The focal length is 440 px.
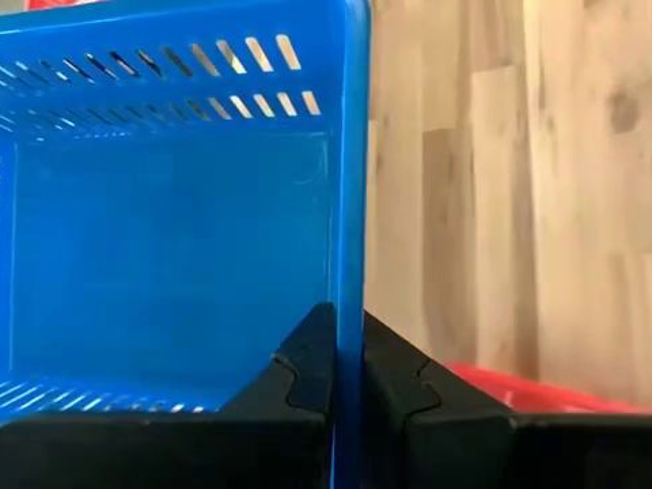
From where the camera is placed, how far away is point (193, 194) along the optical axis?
20.3 cm

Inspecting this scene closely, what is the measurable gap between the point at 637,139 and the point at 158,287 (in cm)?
35.7

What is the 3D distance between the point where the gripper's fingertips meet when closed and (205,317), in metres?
0.107

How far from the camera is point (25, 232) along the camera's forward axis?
8.73 inches

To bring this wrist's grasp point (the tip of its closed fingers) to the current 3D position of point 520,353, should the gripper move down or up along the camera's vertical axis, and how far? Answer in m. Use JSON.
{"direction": "down", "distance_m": 0.065}

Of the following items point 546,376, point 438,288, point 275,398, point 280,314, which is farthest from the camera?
point 438,288

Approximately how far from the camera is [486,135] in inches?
15.21

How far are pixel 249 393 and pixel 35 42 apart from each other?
0.149 metres

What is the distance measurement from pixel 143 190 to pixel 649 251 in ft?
1.129

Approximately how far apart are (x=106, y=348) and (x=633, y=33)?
43.4cm

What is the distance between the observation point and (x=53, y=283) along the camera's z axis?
216 millimetres

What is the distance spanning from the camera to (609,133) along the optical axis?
0.350 meters

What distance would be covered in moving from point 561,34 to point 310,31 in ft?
1.092

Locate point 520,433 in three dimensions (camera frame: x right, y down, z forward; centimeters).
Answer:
(1.6, 1.5, 3.6)

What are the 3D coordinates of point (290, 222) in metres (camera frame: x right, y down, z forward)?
(-0.016, -0.010, 0.192)

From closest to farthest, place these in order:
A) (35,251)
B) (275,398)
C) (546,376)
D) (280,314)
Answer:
(275,398) < (280,314) < (35,251) < (546,376)

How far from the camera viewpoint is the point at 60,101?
0.597 ft

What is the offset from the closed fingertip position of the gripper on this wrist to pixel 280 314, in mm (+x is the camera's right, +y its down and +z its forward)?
(-24, 10, 79)

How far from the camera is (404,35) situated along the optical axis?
43.3 centimetres

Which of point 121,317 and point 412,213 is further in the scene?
point 412,213

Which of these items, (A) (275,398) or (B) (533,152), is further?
(B) (533,152)

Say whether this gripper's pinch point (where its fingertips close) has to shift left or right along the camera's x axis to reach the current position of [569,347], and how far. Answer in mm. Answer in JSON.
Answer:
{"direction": "right", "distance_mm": 178}

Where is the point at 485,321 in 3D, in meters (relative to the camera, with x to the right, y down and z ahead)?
(0.129, 0.062, 0.362)

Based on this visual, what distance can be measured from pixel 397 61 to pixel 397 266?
0.658 ft

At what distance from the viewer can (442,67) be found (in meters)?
0.412

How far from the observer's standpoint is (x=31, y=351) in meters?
0.217

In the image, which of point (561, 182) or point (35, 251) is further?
point (561, 182)
